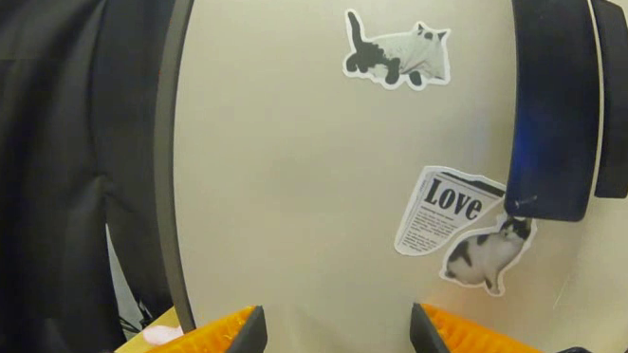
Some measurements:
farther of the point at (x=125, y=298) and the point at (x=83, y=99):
point at (x=125, y=298)
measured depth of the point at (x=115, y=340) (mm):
629
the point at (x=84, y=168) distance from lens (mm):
654
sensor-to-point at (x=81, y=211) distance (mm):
634
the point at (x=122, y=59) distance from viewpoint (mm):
682
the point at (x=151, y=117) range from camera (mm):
738
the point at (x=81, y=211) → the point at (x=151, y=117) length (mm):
356
